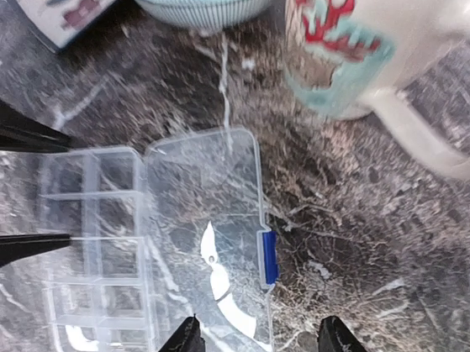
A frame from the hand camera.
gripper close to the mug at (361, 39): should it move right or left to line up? Right.
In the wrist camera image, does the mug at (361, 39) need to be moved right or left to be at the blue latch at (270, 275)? Left.
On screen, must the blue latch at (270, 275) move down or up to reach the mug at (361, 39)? Up.
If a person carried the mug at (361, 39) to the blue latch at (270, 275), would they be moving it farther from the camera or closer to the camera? Farther.
